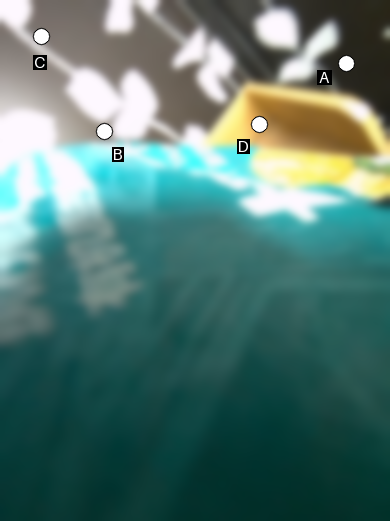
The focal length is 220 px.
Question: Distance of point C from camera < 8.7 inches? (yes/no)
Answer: No

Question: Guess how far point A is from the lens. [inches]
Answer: Approximately 18.6 inches

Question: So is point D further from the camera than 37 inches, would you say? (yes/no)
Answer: No

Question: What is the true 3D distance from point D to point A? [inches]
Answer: Approximately 11.7 inches

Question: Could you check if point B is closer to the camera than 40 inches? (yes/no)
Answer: Yes

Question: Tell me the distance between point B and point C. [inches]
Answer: Approximately 6.5 inches

